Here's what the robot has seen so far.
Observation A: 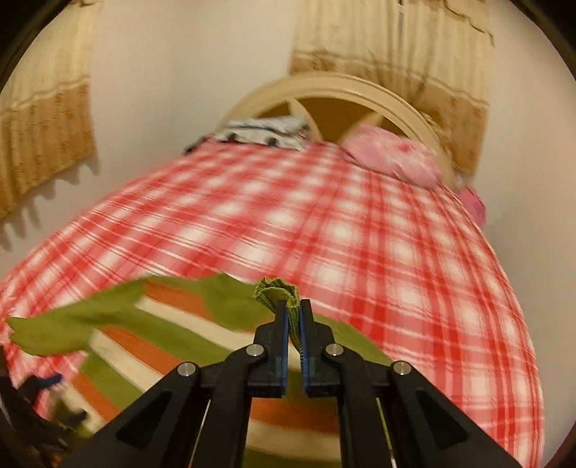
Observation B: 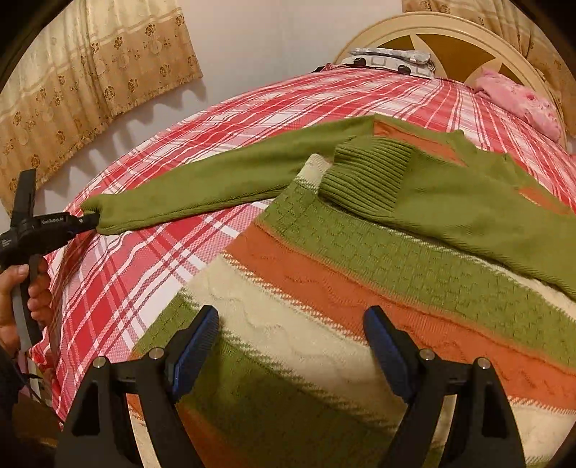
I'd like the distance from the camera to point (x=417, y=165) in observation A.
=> 96.9 centimetres
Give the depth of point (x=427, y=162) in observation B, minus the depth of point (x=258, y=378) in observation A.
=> 9.6 centimetres
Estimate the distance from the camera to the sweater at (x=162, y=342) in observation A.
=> 27.5 centimetres
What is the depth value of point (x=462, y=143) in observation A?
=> 109.4 centimetres
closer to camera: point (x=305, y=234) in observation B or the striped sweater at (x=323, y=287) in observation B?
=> The striped sweater at (x=323, y=287) in observation B
